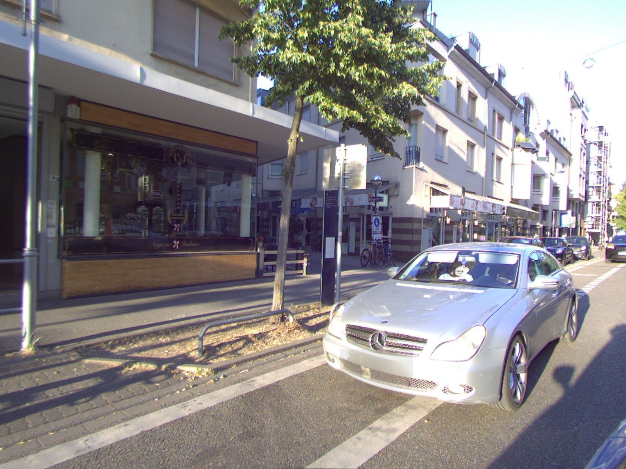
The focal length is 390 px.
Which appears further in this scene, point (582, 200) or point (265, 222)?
point (582, 200)

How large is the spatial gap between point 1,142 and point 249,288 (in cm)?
681

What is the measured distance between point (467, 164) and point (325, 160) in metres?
16.7

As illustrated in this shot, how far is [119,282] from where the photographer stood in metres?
8.00

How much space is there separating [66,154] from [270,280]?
5.33 metres

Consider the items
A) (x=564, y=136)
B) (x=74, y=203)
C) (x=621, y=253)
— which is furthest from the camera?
(x=564, y=136)

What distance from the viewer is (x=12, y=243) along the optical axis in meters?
8.82

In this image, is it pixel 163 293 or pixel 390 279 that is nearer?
pixel 390 279

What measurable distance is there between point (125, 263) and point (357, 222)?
553 inches

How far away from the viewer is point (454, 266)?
214 inches

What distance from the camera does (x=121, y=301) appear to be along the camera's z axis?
23.7ft

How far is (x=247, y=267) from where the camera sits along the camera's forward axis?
1037 cm

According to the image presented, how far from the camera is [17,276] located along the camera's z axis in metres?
8.75

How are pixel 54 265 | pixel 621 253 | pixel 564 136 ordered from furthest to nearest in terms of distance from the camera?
pixel 564 136
pixel 621 253
pixel 54 265

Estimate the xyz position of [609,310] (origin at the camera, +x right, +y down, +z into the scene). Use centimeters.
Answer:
(575, 142, 741)

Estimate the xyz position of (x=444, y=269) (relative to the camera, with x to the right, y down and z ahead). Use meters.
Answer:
(1.97, 0.51, 5.80)

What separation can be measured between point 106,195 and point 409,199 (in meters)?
13.3

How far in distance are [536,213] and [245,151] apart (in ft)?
82.2

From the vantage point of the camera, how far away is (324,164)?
724cm

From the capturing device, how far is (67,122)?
7683 mm

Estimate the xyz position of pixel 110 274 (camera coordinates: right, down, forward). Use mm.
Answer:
(-4052, 773, 7880)

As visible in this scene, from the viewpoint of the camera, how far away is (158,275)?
8.62 metres
